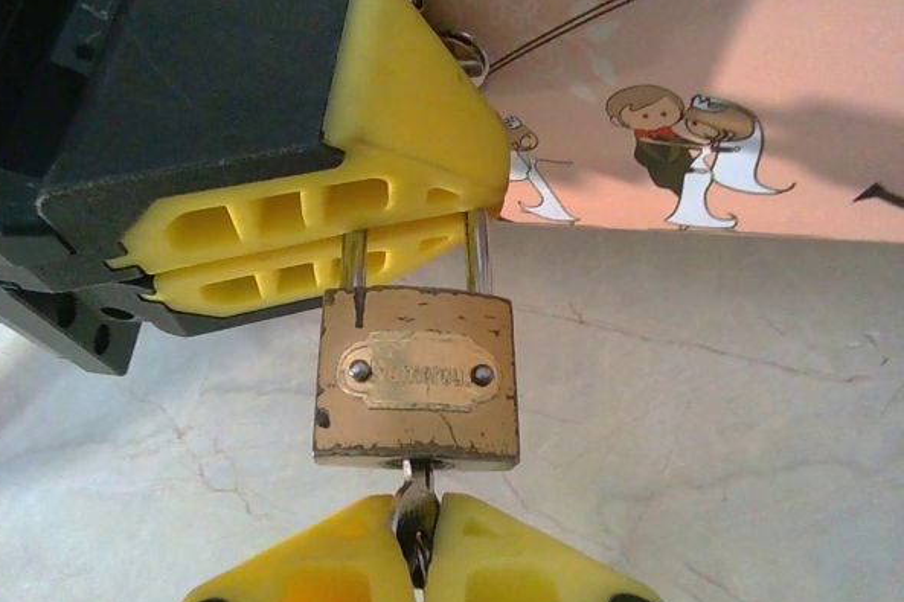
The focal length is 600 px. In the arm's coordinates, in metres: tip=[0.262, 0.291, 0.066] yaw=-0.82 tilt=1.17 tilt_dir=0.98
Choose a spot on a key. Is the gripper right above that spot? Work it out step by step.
Key: at (416, 506)
Going straight down, the gripper lands at: (418, 532)
Offset right in the image ≈ 0.005 m
Offset up in the image ≈ 0.001 m
Image right, in the arm's axes = (cos(yaw), sin(yaw)) = (cos(-0.82), sin(-0.82)) = (0.682, -0.731)
Image up, in the arm's axes = (-sin(yaw), cos(yaw)) = (0.731, 0.682)
Move = offset right × image right + offset up × image up = 0.005 × (0.682, -0.731) + 0.001 × (0.731, 0.682) = (0.004, -0.003) m
Goal = tip + move = (0.262, 0.291) + (0.004, -0.003) = (0.266, 0.288) m
Distance to move = √(0.004² + (-0.003)²) = 0.005 m
Lined up (within 0.02 m)? 0.005 < 0.02, so yes
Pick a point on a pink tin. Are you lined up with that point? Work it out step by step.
Pink tin: at (721, 76)
Going straight down, the gripper lands at: (418, 532)
Offset right in the image ≈ 0.063 m
Offset up in the image ≈ 0.060 m
Image right, in the arm's axes = (cos(yaw), sin(yaw)) = (cos(-0.82), sin(-0.82)) = (0.682, -0.731)
Image up, in the arm's axes = (-sin(yaw), cos(yaw)) = (0.731, 0.682)
Move = offset right × image right + offset up × image up = 0.063 × (0.682, -0.731) + 0.060 × (0.731, 0.682) = (0.087, -0.005) m
Goal = tip + move = (0.262, 0.291) + (0.087, -0.005) = (0.349, 0.286) m
Distance to move = √(0.087² + (-0.005)²) = 0.087 m
Lined up (within 0.02 m)? 0.087 ≥ 0.02, so no
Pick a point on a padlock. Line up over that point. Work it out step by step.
Padlock: at (416, 378)
Going straight down, the gripper lands at: (418, 532)
Offset right in the image ≈ 0.010 m
Offset up in the image ≈ 0.015 m
Image right, in the arm's axes = (cos(yaw), sin(yaw)) = (cos(-0.82), sin(-0.82)) = (0.682, -0.731)
Image up, in the arm's axes = (-sin(yaw), cos(yaw)) = (0.731, 0.682)
Move = offset right × image right + offset up × image up = 0.010 × (0.682, -0.731) + 0.015 × (0.731, 0.682) = (0.018, 0.003) m
Goal = tip + move = (0.262, 0.291) + (0.018, 0.003) = (0.280, 0.294) m
Distance to move = √(0.018² + 0.003²) = 0.018 m
Lined up before the move (within 0.02 m)? 0.018 < 0.02, so yes
